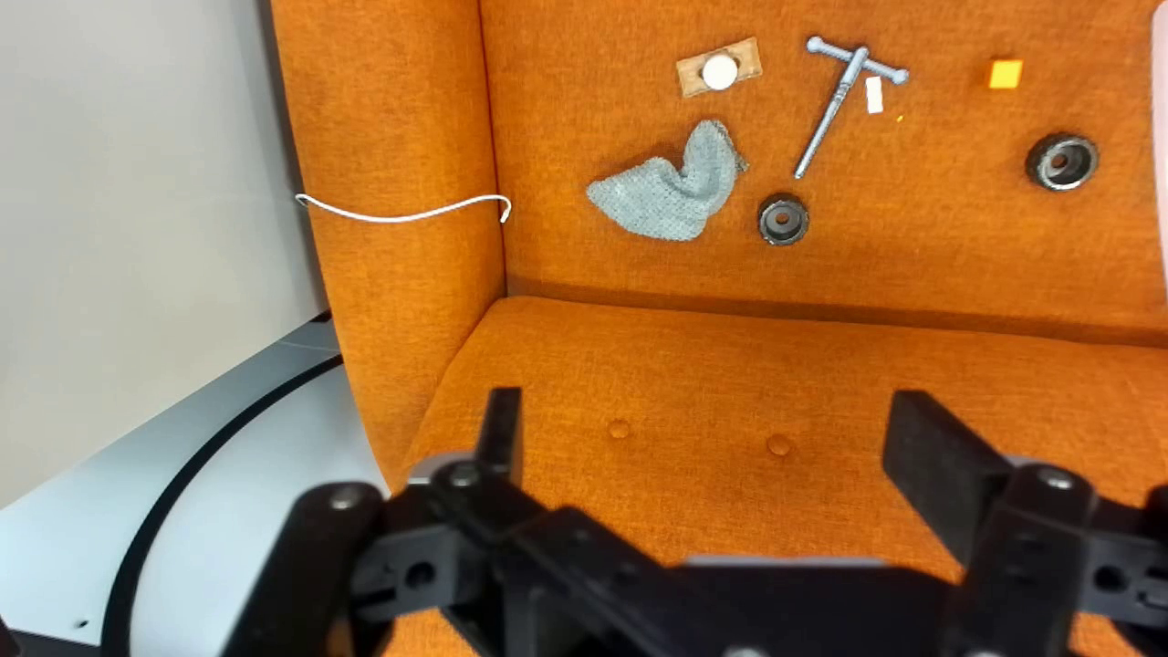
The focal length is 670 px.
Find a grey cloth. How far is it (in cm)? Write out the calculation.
Pixel: (671, 187)
Endpoints: (617, 225), (740, 156)
Apparent size = sqrt((740 - 617)**2 + (225 - 156)**2) = 141 px
True size ~ 17.1 cm
Distance from the camera = focal length * true size / apparent size = 670 * 17.1 / 141 = 81.3 cm
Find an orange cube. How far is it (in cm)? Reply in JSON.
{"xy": [1005, 75], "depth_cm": 69.5}
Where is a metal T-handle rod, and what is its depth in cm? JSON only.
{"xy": [833, 109], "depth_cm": 76.9}
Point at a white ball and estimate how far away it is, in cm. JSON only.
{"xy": [720, 70], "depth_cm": 78.2}
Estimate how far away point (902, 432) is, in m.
0.15
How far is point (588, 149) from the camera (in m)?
0.88
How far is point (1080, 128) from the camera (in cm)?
71.3
